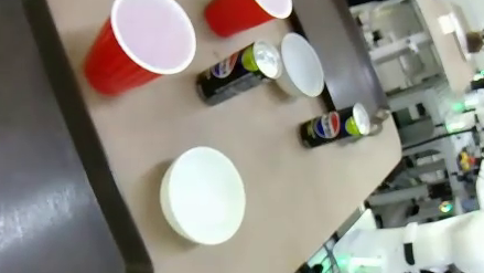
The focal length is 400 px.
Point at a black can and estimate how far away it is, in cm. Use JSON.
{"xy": [257, 64], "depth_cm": 45.1}
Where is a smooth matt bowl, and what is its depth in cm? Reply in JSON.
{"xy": [203, 197], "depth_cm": 45.6}
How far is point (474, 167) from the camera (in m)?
1.90
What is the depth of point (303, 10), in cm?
76.5
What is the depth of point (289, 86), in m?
0.62
